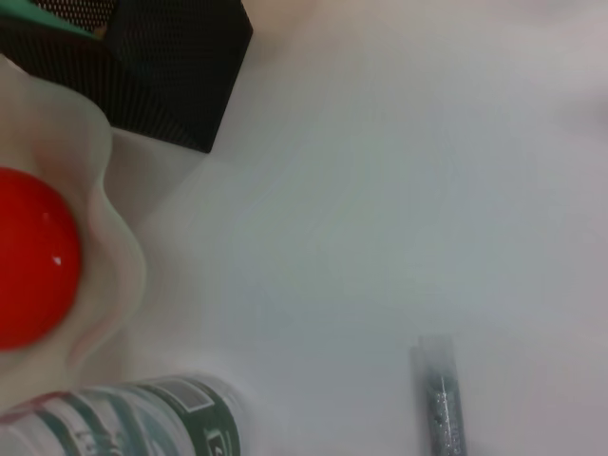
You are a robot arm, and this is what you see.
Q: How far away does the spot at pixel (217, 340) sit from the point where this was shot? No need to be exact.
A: 11in
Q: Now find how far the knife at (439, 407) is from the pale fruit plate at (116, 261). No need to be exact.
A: 6in
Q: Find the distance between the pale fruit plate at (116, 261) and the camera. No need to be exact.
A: 10in
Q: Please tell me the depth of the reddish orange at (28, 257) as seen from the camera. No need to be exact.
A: 10in
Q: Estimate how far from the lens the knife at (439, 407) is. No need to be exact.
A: 10in
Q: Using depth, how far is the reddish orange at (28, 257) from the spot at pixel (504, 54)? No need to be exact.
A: 10in
